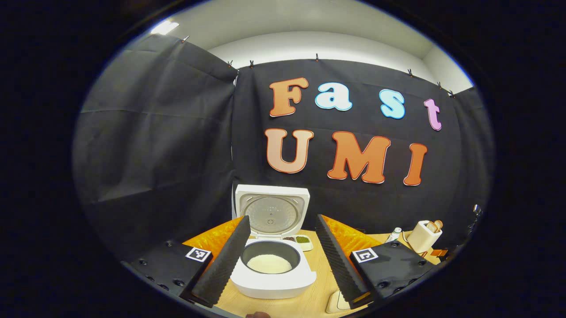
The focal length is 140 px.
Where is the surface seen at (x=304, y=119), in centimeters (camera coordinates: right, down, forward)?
(13.5, -30.1, 84.9)

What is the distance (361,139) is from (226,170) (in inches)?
37.03

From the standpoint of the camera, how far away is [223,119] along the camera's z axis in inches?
36.37

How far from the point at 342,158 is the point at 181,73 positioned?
44.00 inches

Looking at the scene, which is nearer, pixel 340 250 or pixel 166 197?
pixel 340 250

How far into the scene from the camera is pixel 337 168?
79.4 centimetres

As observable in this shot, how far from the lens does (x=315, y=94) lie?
31.97 inches

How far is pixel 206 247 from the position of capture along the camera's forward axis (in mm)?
75

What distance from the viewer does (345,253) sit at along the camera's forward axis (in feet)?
0.232

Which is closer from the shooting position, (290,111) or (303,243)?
(303,243)

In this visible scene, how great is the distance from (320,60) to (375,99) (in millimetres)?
526

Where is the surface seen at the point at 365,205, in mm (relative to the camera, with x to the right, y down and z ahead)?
(520, 318, 737)

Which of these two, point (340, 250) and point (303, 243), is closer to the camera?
point (340, 250)

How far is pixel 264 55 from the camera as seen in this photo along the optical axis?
2.959ft

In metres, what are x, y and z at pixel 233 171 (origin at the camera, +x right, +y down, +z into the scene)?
(-0.381, 0.090, 1.056)

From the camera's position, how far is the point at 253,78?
95.7 cm

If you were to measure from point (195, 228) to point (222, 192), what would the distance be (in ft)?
1.209

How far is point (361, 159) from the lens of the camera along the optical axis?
73.5cm

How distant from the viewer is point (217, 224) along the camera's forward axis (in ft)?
2.841

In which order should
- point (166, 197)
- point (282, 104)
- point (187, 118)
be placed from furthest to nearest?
point (282, 104), point (187, 118), point (166, 197)

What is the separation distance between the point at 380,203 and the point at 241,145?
1.067 meters

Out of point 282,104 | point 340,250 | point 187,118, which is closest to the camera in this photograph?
point 340,250

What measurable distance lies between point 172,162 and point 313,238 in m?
0.894
